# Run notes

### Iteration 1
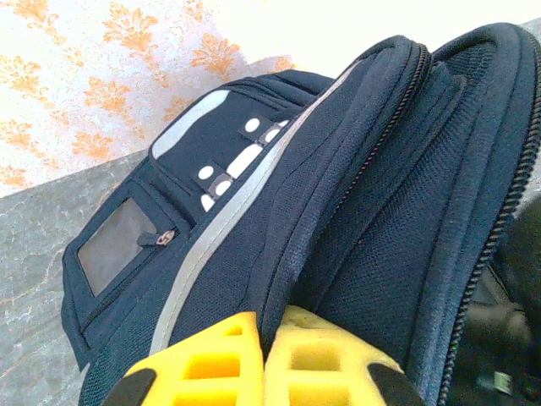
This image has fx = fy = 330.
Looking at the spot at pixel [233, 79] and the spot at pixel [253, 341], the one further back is the spot at pixel [233, 79].

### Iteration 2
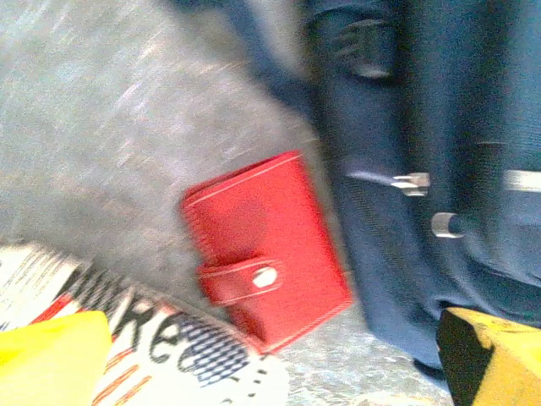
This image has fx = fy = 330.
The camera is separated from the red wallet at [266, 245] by 19.0 cm.

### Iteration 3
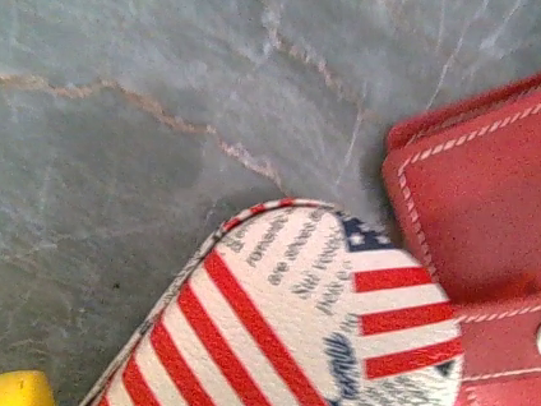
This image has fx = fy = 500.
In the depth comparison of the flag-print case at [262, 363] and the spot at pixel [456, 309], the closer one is the flag-print case at [262, 363].
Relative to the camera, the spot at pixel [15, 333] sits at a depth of 10.7 cm.

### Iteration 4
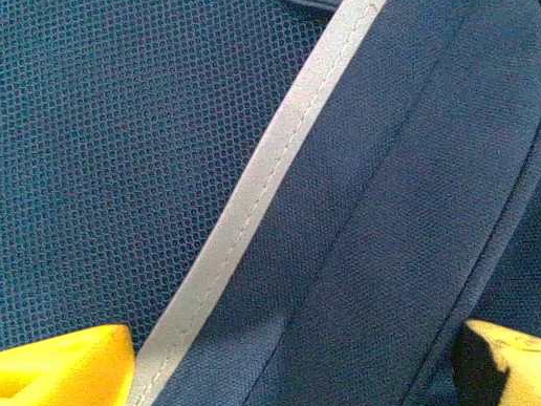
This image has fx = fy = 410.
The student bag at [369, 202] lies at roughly 9.4 cm from the camera.
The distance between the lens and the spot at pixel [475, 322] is 8.5 cm.
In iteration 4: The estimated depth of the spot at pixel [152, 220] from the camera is 10.0 cm.
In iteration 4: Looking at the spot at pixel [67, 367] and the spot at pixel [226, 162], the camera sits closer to the spot at pixel [67, 367].
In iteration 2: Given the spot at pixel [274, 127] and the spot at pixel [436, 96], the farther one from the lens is the spot at pixel [274, 127].
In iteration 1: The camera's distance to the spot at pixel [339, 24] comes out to 38.3 cm.
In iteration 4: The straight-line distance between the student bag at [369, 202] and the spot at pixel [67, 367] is 6.9 cm.
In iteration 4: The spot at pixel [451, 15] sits 9.5 cm from the camera.
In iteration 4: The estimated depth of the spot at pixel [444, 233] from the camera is 9.2 cm.
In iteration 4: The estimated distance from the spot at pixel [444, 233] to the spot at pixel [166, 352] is 6.7 cm.
